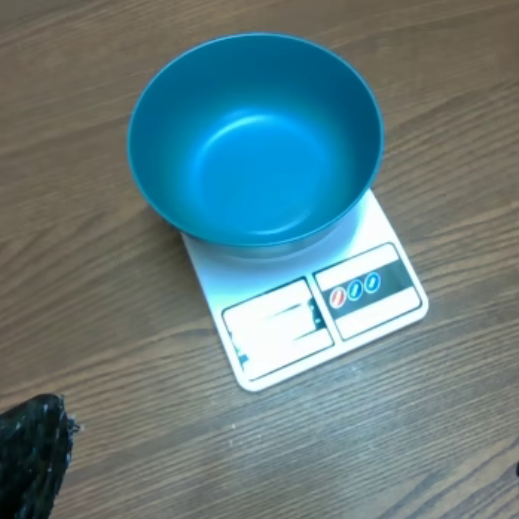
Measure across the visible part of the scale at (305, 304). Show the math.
True size ~ 15.1 cm
Edge pixels: (212, 316), (399, 242)
Apparent size = sqrt((399 - 212)**2 + (316 - 242)**2) = 201 px
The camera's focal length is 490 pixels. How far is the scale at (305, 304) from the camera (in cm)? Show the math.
Distance from the camera = focal length * true size / apparent size = 490 * 15.1 / 201 = 36.8 cm
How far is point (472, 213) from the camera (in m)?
0.408
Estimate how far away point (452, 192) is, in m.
0.416
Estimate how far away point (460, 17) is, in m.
0.497
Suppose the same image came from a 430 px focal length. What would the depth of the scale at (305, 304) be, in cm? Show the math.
Distance from the camera = focal length * true size / apparent size = 430 * 15.1 / 201 = 32.3 cm
